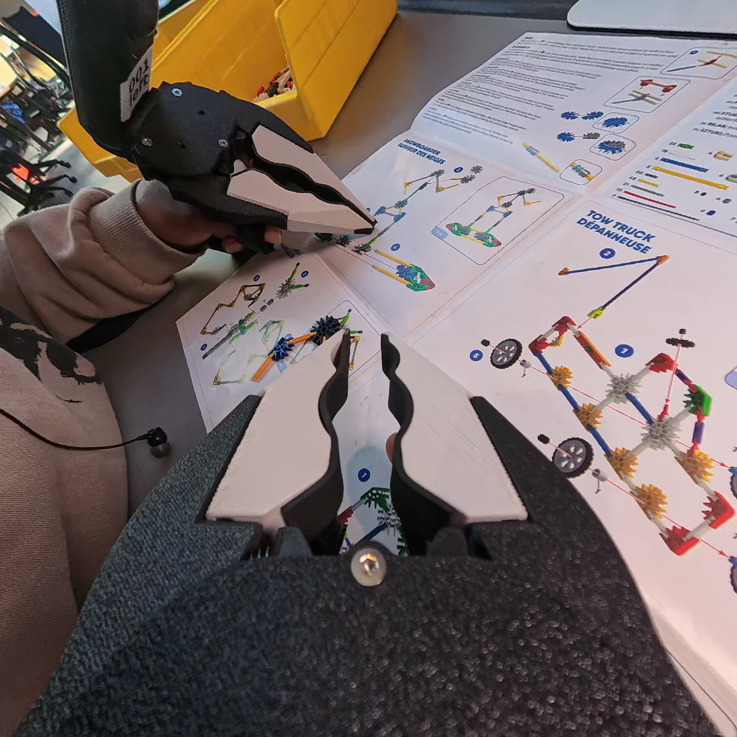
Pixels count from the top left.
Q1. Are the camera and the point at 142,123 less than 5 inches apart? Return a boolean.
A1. false

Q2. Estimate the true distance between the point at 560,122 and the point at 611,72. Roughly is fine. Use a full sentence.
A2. The point at 611,72 lies at a distance from the point at 560,122 of about 2 inches.

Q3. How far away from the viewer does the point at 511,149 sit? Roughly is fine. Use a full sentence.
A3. The scene depth at the point at 511,149 is 9 inches.

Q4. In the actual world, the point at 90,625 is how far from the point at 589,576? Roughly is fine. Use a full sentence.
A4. The real-world distance between the point at 90,625 and the point at 589,576 is approximately 3 inches.

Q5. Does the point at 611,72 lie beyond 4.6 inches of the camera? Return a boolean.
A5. true

